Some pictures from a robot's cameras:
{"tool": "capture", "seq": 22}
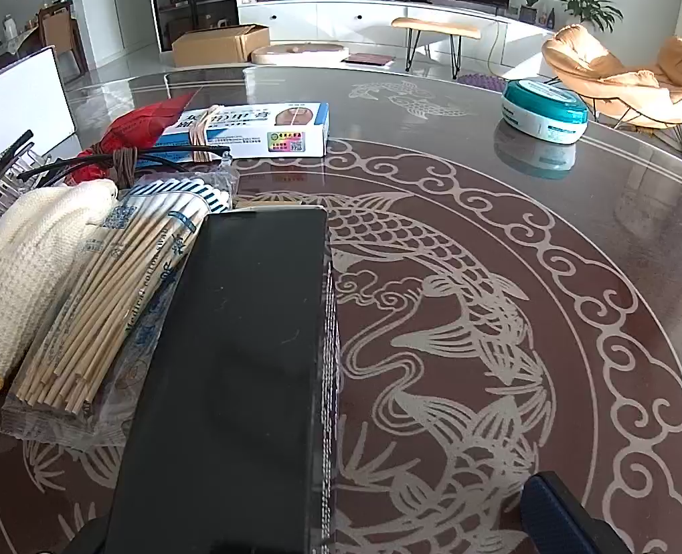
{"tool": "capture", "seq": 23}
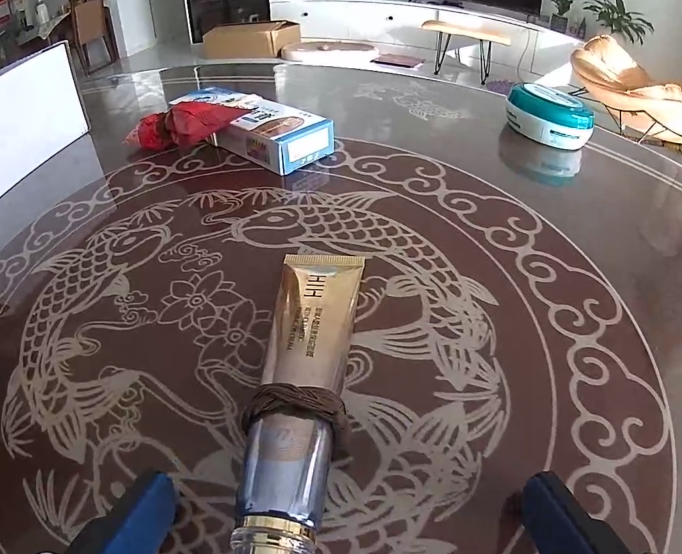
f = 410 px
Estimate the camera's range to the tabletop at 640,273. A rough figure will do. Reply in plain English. About 0.17 m from the camera.
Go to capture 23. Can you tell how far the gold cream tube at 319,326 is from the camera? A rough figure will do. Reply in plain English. Looks like 0.11 m.
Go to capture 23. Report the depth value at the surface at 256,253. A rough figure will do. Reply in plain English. About 0.17 m from the camera.
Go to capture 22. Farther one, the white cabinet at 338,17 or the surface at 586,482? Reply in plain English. I think the white cabinet at 338,17.
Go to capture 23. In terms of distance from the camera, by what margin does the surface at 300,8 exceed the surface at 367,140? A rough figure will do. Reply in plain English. By about 2.18 m.
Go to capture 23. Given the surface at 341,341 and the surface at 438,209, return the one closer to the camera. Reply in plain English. The surface at 341,341, by the look of it.
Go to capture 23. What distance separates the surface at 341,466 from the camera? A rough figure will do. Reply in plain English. Its depth is about 0.10 m.
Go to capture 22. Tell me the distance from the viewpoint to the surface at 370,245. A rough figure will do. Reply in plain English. Maybe 0.18 m.
